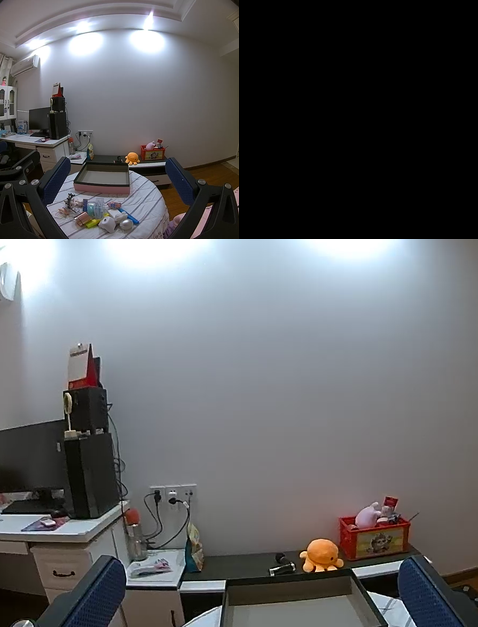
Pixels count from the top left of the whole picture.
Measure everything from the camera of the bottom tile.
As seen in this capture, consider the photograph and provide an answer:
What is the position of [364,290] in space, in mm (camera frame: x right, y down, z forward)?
(671, -797, 1588)

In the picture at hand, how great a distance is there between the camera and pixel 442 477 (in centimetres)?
160.9

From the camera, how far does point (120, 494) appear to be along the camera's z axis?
1601 mm

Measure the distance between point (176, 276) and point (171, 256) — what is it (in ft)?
0.473

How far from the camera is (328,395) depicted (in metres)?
1.611

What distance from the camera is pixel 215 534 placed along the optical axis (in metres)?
1.645

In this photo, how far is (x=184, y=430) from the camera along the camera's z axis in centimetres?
163.3

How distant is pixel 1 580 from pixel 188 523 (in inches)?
63.12

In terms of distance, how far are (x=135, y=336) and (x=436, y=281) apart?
69.42 inches

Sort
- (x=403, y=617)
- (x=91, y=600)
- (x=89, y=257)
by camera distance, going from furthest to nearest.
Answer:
(x=89, y=257) > (x=403, y=617) > (x=91, y=600)

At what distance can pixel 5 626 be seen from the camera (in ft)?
4.556

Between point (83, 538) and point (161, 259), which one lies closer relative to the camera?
point (83, 538)

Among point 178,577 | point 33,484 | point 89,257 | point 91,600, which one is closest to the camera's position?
point 91,600

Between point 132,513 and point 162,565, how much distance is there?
1.022ft

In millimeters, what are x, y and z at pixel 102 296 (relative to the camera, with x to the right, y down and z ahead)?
(-766, -773, 1627)

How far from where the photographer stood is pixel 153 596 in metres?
1.268

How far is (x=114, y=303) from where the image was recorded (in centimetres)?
162.7

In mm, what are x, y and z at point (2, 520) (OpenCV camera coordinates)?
(-1209, 406, 1308)

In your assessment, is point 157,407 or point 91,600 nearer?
point 91,600

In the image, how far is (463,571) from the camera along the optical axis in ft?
5.296

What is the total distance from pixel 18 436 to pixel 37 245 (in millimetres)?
1288

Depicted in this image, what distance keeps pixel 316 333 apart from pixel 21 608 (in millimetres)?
2523

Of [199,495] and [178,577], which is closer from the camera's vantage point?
[178,577]
